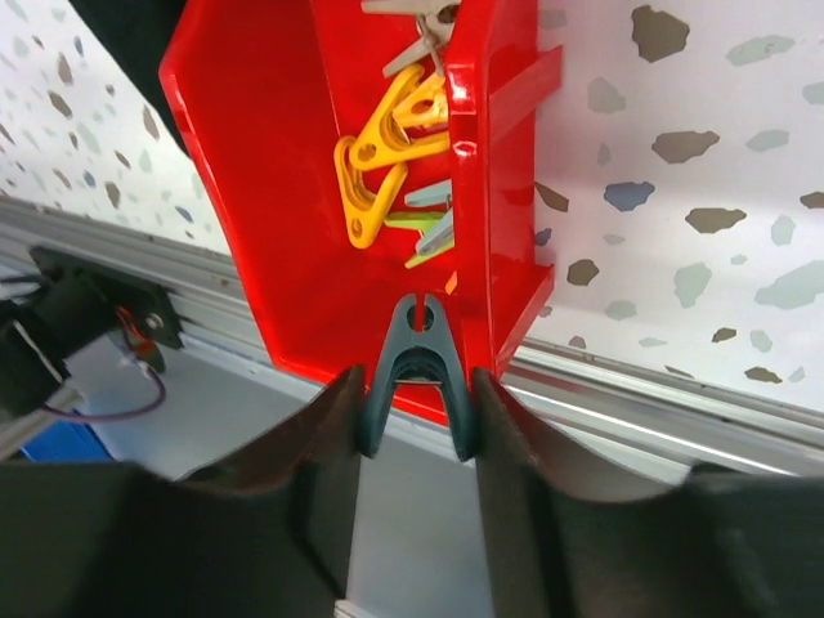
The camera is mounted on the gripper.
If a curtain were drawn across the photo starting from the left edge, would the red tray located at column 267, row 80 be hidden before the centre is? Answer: yes
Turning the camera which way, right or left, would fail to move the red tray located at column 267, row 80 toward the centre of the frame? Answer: right
